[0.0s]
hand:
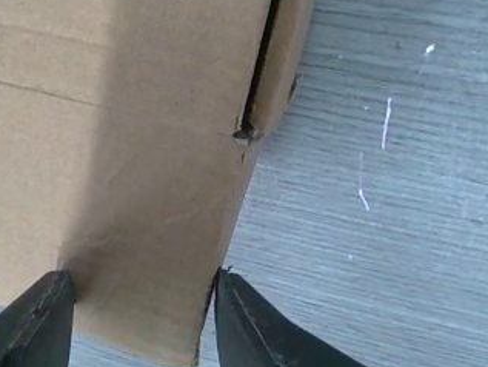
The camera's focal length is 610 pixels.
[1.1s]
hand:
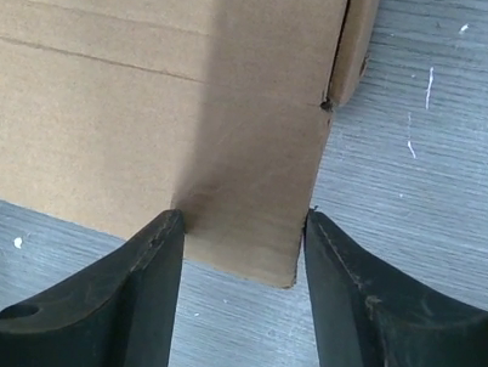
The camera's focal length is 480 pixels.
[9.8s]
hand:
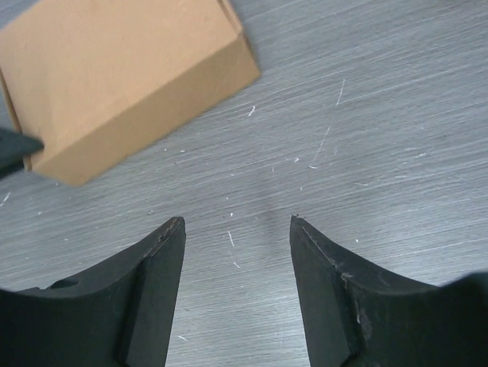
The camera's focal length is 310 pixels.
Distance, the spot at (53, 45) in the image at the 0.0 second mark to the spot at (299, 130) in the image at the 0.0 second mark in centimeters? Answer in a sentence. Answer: The 3D distance between the spot at (53, 45) in the image at the 0.0 second mark and the spot at (299, 130) in the image at the 0.0 second mark comes to 9.7 centimeters.
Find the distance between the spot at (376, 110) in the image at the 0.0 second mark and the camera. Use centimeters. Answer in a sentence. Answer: The camera sees the spot at (376, 110) in the image at the 0.0 second mark at a depth of 19.9 centimeters.
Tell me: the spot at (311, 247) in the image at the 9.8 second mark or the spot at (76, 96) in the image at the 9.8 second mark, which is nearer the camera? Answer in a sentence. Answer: Of the two, the spot at (311, 247) in the image at the 9.8 second mark and the spot at (76, 96) in the image at the 9.8 second mark, the one nearest the camera is the spot at (311, 247) in the image at the 9.8 second mark.
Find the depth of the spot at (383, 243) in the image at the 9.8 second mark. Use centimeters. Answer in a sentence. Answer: The camera is separated from the spot at (383, 243) in the image at the 9.8 second mark by 28.8 centimeters.
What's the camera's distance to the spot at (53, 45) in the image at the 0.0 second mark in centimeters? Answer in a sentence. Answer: In camera coordinates, the spot at (53, 45) in the image at the 0.0 second mark has a depth of 13.0 centimeters.
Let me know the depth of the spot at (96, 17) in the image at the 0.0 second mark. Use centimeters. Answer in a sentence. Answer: Judging by eye, the spot at (96, 17) in the image at the 0.0 second mark is 12.7 centimeters from the camera.
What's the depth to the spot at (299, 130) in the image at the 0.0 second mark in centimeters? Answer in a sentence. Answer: The camera sees the spot at (299, 130) in the image at the 0.0 second mark at a depth of 20.5 centimeters.
